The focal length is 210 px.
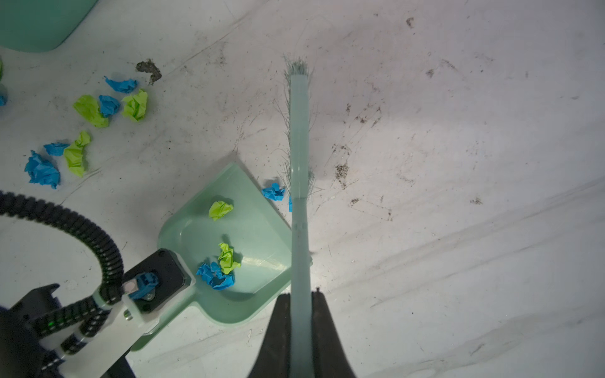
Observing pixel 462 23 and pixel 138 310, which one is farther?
pixel 462 23

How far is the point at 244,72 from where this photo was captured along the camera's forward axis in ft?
0.808

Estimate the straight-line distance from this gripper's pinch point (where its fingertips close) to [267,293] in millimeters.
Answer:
183

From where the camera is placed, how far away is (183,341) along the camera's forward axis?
0.276 metres

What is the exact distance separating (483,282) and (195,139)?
1.236 feet

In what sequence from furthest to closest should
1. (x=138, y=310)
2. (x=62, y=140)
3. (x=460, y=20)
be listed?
(x=62, y=140) → (x=460, y=20) → (x=138, y=310)

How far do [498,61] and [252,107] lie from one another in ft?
0.902

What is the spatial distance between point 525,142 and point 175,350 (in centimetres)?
48.3

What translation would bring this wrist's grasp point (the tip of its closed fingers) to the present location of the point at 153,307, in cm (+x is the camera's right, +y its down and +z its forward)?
(-9.8, 3.0, 5.1)

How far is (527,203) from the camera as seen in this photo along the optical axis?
240 millimetres

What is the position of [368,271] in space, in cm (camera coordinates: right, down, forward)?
(8.4, 9.9, 25.6)

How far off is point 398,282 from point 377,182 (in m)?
0.116

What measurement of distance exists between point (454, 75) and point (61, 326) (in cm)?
36.6

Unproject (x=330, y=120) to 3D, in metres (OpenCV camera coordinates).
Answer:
(0.036, -0.067, 0.245)

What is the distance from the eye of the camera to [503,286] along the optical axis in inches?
9.78

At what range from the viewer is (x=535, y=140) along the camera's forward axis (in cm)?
23.5

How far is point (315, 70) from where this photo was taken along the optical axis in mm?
242

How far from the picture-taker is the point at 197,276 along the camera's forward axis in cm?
26.2

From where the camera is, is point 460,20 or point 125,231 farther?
point 125,231

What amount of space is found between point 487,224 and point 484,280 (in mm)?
63

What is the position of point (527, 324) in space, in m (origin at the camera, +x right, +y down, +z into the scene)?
(0.270, 0.157, 0.250)

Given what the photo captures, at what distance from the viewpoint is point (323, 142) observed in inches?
9.73

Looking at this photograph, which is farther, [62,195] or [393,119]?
[62,195]

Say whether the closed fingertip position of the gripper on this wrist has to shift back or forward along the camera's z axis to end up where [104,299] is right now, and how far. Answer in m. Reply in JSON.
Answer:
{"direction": "forward", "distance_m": 0.023}

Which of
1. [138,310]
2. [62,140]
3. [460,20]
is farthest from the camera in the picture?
[62,140]

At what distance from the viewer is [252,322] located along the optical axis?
26.9cm

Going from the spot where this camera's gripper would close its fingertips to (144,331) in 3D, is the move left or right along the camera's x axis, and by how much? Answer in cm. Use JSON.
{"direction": "left", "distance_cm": 10.8}
